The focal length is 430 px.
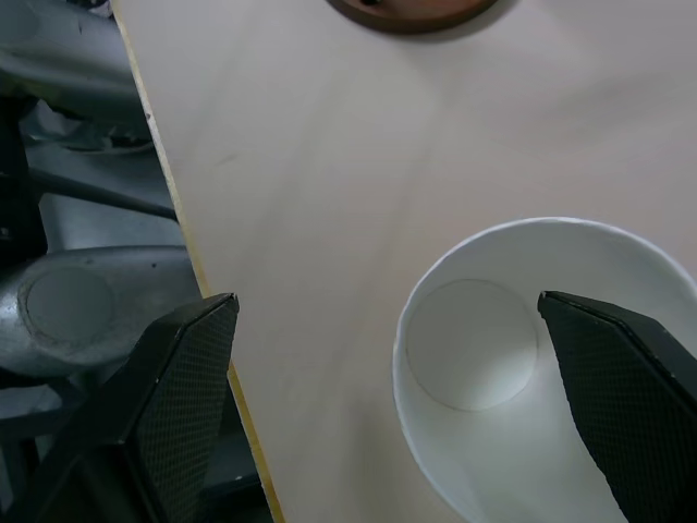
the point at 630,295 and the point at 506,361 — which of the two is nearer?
the point at 630,295

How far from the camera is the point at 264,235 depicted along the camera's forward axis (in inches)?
7.55

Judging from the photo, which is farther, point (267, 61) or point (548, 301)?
point (267, 61)

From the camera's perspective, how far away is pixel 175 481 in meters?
0.07

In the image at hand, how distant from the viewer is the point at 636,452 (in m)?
0.07

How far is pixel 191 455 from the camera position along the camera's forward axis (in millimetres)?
72

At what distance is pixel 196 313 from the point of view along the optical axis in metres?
0.08

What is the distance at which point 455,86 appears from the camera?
7.65 inches

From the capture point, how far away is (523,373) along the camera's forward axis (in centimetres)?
17.7

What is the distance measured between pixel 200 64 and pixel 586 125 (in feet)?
0.58

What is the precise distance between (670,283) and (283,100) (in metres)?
0.16

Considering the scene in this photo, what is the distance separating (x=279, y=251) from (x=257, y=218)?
0.02 m

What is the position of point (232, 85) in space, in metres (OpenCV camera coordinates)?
(-0.051, -0.081, 0.199)

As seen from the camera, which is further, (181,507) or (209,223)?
(209,223)

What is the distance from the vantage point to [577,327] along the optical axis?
0.09 metres

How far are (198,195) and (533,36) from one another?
168 millimetres

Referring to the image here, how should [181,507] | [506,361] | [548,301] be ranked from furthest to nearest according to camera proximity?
[506,361]
[548,301]
[181,507]

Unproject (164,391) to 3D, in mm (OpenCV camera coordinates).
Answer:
(-27, 20, 64)

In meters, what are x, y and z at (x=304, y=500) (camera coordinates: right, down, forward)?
(-0.016, 0.099, 0.178)

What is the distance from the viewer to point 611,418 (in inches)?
2.98

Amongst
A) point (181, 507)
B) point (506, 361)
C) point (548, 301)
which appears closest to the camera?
point (181, 507)

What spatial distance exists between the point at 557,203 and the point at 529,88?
0.175ft
